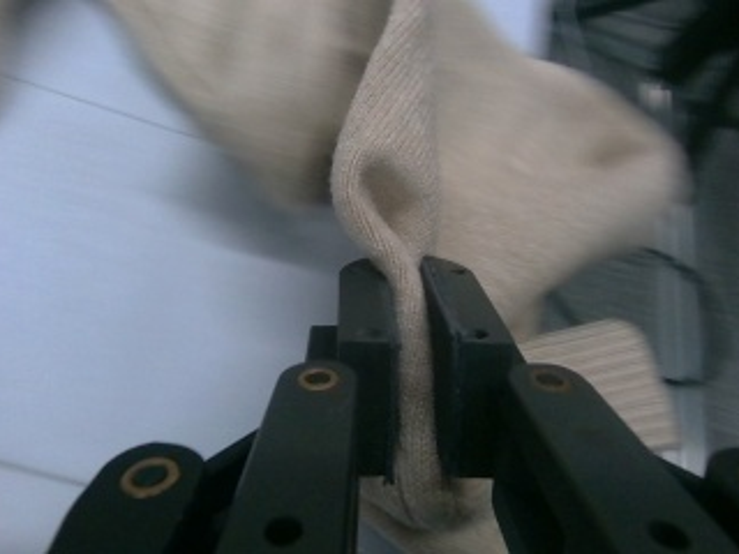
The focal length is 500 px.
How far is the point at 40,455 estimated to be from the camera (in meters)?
0.106

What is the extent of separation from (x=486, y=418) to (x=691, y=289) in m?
1.117

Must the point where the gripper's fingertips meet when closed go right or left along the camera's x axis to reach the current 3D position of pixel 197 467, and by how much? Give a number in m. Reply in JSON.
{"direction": "left", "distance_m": 0.026}

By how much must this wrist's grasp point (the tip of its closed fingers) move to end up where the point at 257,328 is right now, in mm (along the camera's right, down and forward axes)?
(-35, 7, 17)

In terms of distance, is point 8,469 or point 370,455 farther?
point 8,469

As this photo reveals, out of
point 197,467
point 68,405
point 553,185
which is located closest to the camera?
point 197,467

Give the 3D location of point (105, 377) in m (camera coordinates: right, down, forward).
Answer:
(-0.062, 0.024, 0.115)

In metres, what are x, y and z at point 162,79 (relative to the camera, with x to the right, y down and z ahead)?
(-0.062, -0.059, 0.147)

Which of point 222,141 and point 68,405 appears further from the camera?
point 222,141

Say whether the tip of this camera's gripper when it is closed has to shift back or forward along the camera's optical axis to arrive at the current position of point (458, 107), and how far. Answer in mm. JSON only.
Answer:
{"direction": "forward", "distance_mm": 33}

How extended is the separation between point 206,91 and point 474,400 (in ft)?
0.388

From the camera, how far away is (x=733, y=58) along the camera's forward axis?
42.85 inches

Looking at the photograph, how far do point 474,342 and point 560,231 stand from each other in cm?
7.0

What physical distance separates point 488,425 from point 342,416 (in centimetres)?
2.5

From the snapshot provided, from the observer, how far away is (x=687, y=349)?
94.8 centimetres

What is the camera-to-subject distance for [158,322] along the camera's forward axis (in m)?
0.123

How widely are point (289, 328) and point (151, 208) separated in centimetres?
4.9

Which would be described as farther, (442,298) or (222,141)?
(222,141)

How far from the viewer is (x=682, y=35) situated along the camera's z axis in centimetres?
116.2

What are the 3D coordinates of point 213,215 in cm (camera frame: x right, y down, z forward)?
(-4.3, -1.7, 13.7)

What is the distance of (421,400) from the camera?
85mm

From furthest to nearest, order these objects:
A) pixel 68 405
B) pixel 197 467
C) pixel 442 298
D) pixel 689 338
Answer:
pixel 689 338 → pixel 68 405 → pixel 442 298 → pixel 197 467

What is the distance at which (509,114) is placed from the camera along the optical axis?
0.495 ft

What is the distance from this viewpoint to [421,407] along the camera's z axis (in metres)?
0.085

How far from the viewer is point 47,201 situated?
12.6 centimetres

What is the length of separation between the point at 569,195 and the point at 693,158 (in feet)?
4.077

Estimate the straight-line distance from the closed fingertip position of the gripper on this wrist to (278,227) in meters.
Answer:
0.047
